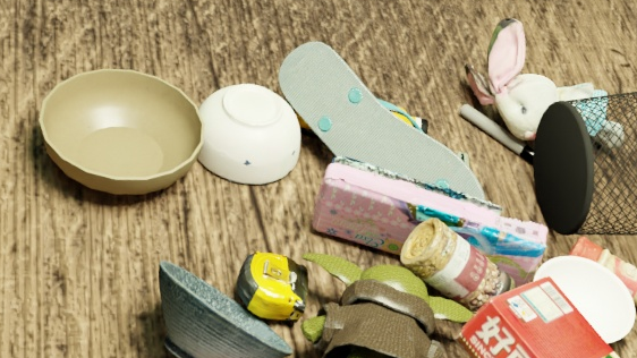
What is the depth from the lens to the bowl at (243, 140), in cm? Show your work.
Opposite edges: (201, 134), (301, 134)
Actual span across the view: about 10.3 cm
Span in the image = 301 - 201 = 100 px
Focal length: about 1040 px
Depth = focal length * actual span / span in the image = 1040 * 10.3 / 100 = 107.1 cm
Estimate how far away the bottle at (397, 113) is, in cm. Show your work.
Opposite edges: (296, 117), (426, 120)
Actual span across the view: about 14.4 cm
Span in the image = sqrt((426 - 296)^2 + (120 - 117)^2) = 130 px
Depth = focal length * actual span / span in the image = 1040 * 14.4 / 130 = 115.2 cm
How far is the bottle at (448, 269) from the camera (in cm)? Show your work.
Opposite edges: (413, 228), (500, 294)
Actual span across the view: about 10.6 cm
Span in the image = sqrt((500 - 413)^2 + (294 - 228)^2) = 109 px
Depth = focal length * actual span / span in the image = 1040 * 10.6 / 109 = 101.1 cm
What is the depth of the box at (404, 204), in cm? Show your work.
Opposite edges: (318, 189), (544, 256)
Actual span across the view: about 23.7 cm
Span in the image = sqrt((544 - 318)^2 + (256 - 189)^2) = 236 px
Depth = focal length * actual span / span in the image = 1040 * 23.7 / 236 = 104.4 cm
